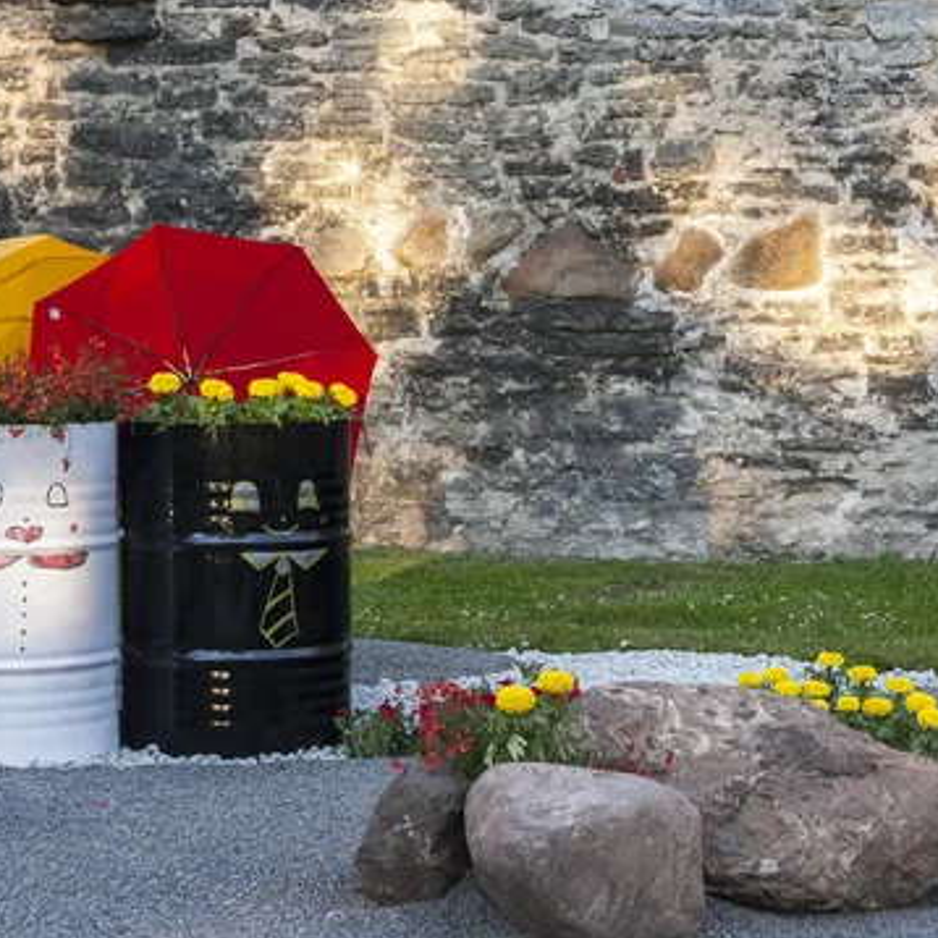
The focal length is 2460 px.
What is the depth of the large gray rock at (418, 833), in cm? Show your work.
Edge pixels: (411, 761), (411, 903)
Physical size ≈ 30.0 cm
Size in pixels = 903 - 761 = 142 px
Depth = focal length * physical size / size in pixels = 2460 * 30.0 / 142 = 519.7 cm
